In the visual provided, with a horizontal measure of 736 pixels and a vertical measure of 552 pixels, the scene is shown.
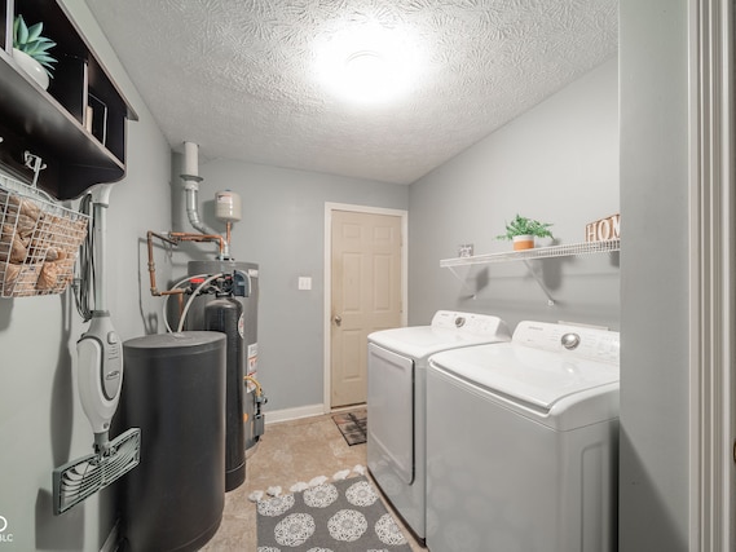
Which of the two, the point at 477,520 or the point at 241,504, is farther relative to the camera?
the point at 241,504

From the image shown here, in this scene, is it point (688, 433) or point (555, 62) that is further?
point (555, 62)

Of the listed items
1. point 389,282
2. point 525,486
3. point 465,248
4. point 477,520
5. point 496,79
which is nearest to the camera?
point 525,486

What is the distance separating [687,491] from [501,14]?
1.69 meters

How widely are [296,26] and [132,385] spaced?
1.75 metres

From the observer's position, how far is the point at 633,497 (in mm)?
830

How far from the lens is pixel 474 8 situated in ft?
3.74

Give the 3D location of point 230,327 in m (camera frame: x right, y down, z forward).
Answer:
(-0.91, 0.34, 1.88)

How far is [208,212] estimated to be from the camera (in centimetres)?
259

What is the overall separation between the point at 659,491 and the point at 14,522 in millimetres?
1798

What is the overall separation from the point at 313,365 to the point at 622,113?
2820mm

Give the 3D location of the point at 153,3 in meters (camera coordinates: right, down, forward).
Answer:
(-0.85, -1.08, 1.13)

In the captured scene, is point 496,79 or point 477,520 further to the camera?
point 496,79

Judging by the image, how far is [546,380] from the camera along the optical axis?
1.03 meters

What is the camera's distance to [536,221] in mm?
1763

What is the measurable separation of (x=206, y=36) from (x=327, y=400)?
9.50 feet

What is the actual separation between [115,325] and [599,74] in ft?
9.10

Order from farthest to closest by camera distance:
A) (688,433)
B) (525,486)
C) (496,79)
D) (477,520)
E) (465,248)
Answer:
(465,248)
(496,79)
(477,520)
(525,486)
(688,433)

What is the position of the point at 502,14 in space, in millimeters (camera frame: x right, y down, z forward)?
(550, -1071, 1174)

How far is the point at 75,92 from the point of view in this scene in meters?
0.84

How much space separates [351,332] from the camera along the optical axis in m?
3.09

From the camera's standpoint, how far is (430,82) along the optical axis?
157 centimetres

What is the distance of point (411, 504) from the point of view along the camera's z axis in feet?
4.89
